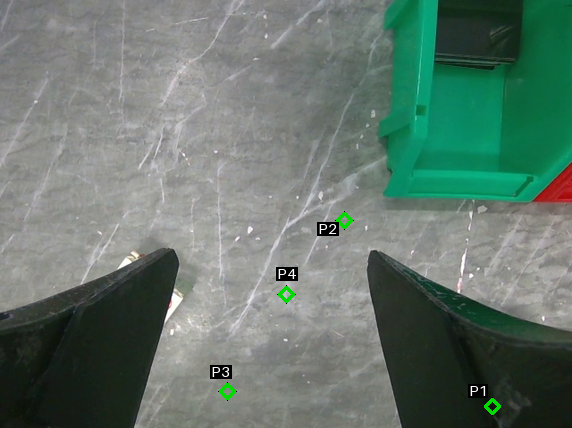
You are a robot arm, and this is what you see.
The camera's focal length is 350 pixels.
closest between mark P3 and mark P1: mark P1
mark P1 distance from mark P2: 9.3 in
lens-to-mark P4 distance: 12.0 in
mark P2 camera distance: 11.9 in
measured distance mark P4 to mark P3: 4.0 in
